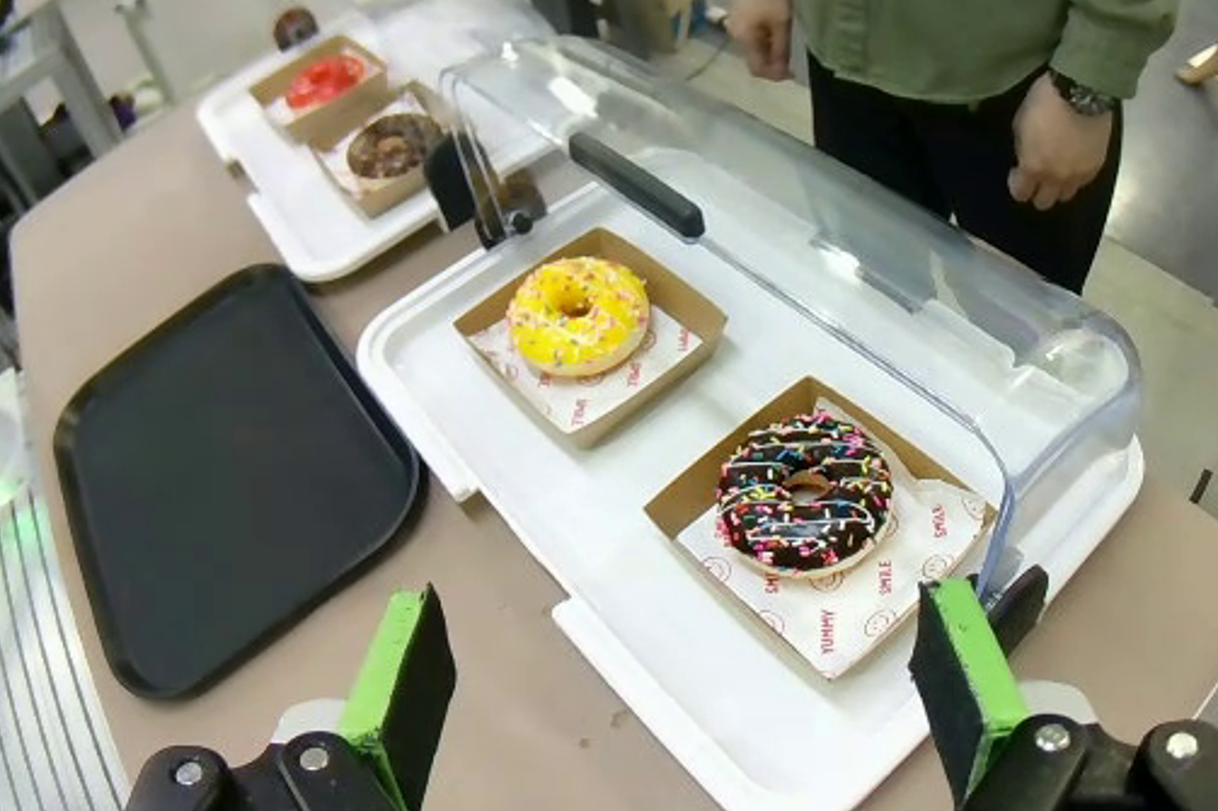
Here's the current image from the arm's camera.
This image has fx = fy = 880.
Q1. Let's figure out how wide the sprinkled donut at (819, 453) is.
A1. 3.5 inches

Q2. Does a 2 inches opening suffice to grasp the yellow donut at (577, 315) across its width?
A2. Nope

